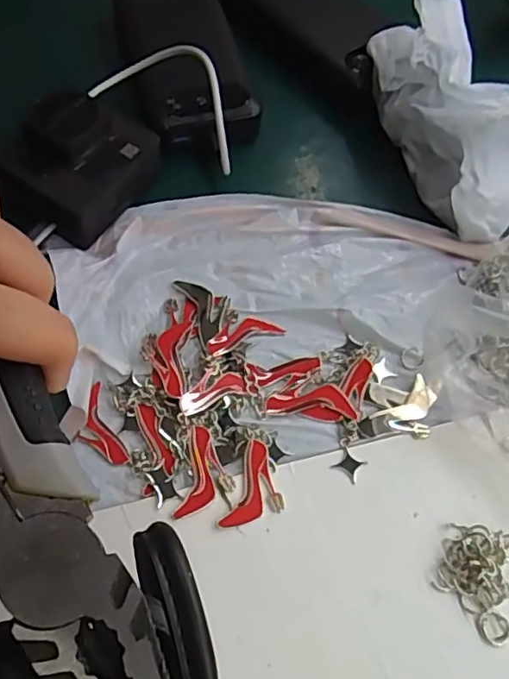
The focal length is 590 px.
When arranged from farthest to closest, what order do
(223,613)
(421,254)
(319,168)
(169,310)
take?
1. (319,168)
2. (421,254)
3. (169,310)
4. (223,613)

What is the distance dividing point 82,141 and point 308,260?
147mm

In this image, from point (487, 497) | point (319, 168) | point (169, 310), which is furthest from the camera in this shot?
point (319, 168)

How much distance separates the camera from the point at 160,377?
1.008 ft

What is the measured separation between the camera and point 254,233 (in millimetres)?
362

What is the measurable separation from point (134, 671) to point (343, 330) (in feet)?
0.782

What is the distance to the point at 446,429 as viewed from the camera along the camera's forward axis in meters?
0.317

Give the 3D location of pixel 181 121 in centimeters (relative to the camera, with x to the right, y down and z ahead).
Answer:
(-4.8, -13.6, 37.8)

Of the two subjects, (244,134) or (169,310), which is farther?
(244,134)

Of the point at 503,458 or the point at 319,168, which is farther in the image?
the point at 319,168

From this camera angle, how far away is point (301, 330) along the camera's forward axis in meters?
0.338

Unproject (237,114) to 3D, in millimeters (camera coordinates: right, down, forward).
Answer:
(-13, -142, 386)

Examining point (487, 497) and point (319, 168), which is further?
point (319, 168)

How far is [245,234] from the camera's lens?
36.1 cm

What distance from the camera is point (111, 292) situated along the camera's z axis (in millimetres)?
330

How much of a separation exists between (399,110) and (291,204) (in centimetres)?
9.2

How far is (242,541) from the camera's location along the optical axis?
0.276m

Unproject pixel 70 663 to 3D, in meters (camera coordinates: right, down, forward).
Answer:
(-0.042, 0.073, 0.126)

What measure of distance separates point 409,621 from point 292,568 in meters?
0.056

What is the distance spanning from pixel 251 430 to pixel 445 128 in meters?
0.215

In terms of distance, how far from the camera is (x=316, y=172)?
17.38 inches

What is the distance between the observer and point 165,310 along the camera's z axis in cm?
33.5

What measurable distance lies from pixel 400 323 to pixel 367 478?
0.094 metres
